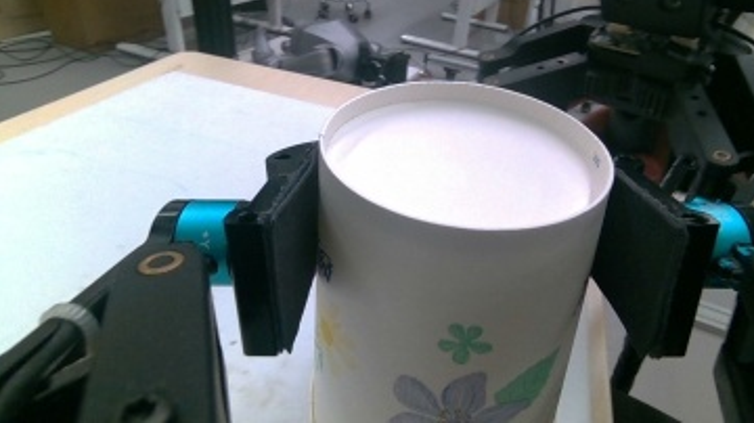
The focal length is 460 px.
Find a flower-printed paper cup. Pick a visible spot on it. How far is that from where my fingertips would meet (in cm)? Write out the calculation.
Where the fingertips would meet: pixel (447, 201), depth: about 11.4 cm
Flower-printed paper cup: pixel (466, 172), depth: about 9.0 cm
Forward = object depth - fingertip depth = 9.0 - 11.4 = -2.4 cm
Right of the fingertips: about 0.2 cm
Down from the fingertips: about -0.7 cm
Total distance = sqrt(forward^2 + right^2 + down^2) = sqrt((-2.4)^2 + 0.2^2 + (-0.7)^2) = 2.5 cm
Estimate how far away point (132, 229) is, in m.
0.326
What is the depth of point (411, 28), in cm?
309.2
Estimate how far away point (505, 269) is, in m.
0.075
